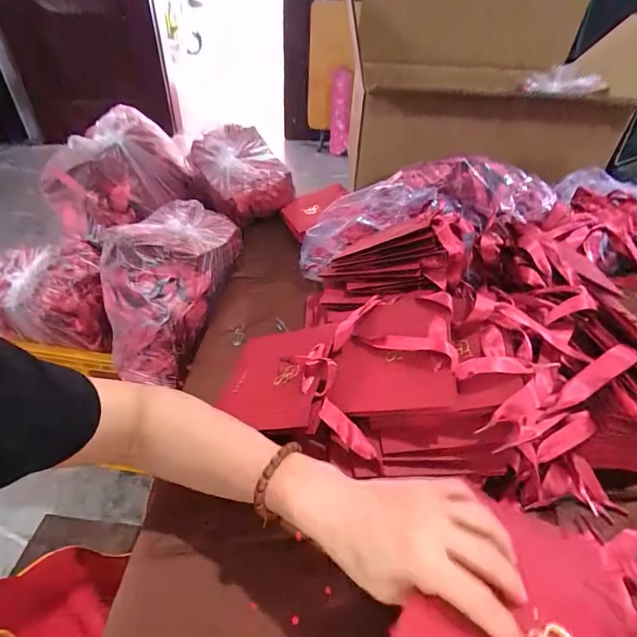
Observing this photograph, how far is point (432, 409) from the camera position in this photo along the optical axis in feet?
1.143

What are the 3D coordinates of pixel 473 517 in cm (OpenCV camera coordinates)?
(10.3, 13.1, 25.5)

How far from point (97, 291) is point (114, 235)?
13.4 centimetres

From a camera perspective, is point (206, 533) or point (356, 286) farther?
point (356, 286)

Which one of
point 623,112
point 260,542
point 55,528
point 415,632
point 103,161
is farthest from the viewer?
point 623,112

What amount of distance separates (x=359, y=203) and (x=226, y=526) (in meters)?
0.509

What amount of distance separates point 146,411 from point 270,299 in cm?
26.8

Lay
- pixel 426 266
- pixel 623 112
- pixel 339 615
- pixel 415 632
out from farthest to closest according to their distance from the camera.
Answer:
1. pixel 623 112
2. pixel 426 266
3. pixel 339 615
4. pixel 415 632

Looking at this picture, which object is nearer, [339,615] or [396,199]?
[339,615]

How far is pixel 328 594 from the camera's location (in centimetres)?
31.0

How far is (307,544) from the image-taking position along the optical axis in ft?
1.107

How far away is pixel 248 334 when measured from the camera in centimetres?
52.6

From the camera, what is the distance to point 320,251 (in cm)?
61.9

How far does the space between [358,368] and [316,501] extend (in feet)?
0.542

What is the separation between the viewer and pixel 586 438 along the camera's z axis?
0.356 m

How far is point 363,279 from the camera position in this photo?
0.507 metres

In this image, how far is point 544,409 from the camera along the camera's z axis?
1.135ft

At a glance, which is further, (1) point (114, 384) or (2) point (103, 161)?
(2) point (103, 161)

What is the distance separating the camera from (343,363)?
40.9cm

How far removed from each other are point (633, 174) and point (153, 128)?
153.3cm

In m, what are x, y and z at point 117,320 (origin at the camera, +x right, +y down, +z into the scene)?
(-0.292, 0.003, 0.561)

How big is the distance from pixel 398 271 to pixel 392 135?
23.81 inches

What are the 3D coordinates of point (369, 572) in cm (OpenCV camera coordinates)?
(3.2, 15.9, 24.2)
